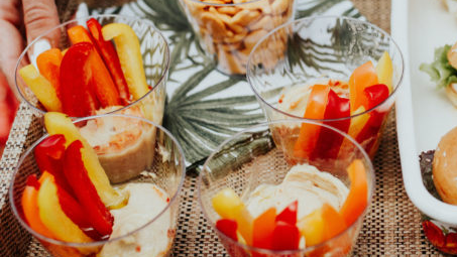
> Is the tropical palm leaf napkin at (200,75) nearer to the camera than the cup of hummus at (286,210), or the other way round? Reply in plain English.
In the depth comparison of the cup of hummus at (286,210) and the tropical palm leaf napkin at (200,75), the closer one is the cup of hummus.
